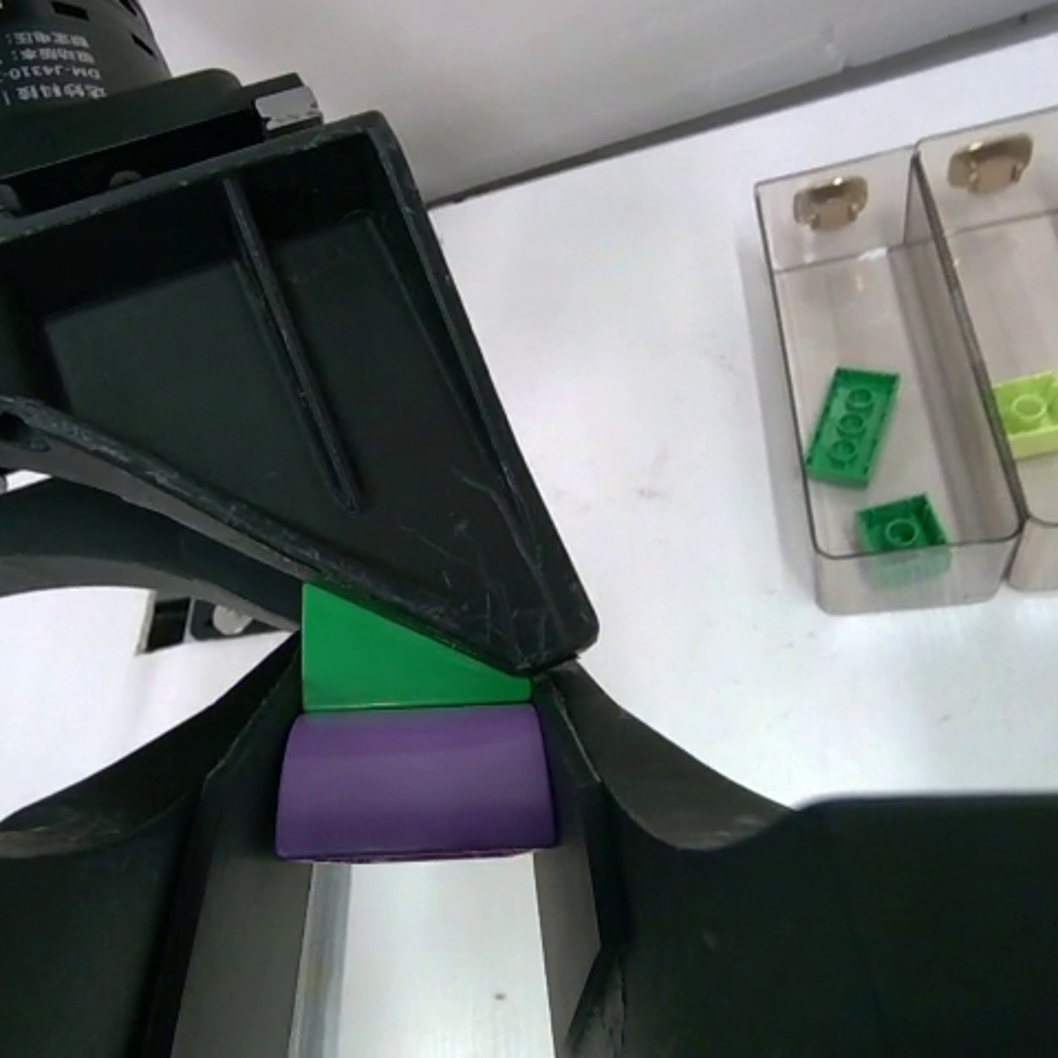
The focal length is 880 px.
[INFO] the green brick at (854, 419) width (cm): 3
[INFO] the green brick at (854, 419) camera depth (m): 0.44
